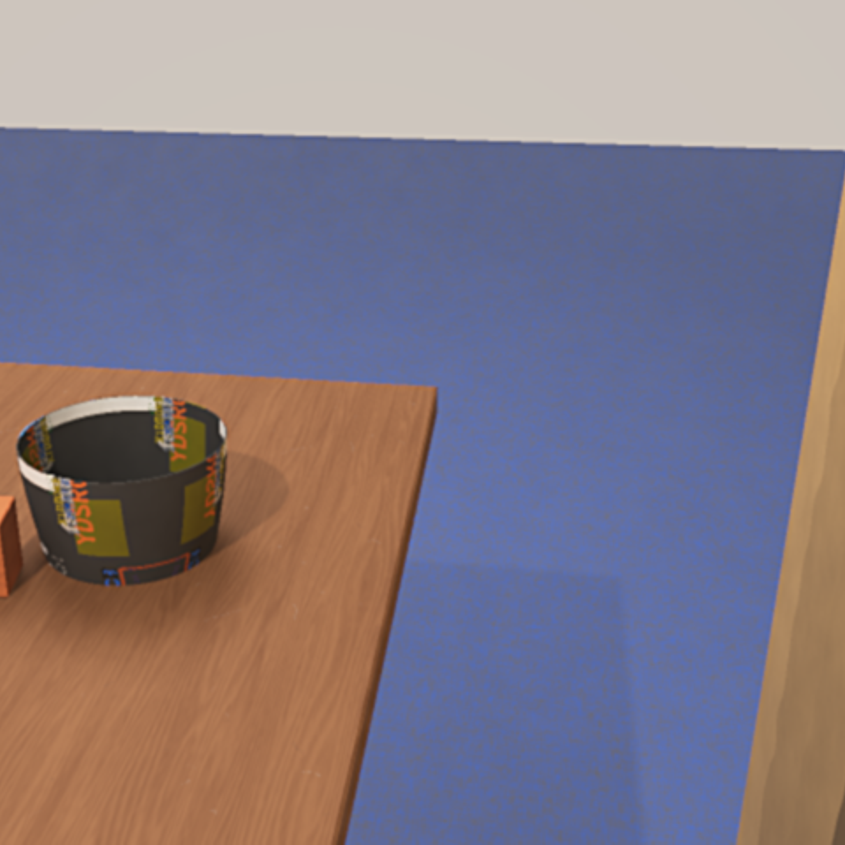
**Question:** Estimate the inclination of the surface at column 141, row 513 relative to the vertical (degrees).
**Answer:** 6

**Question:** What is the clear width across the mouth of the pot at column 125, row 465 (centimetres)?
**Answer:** 13.8

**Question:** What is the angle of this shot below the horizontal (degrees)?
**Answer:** 24

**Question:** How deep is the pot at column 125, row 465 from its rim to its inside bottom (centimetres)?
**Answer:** 7.7

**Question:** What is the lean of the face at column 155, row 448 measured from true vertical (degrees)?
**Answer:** 8

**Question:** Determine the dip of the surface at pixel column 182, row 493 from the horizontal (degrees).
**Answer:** 85

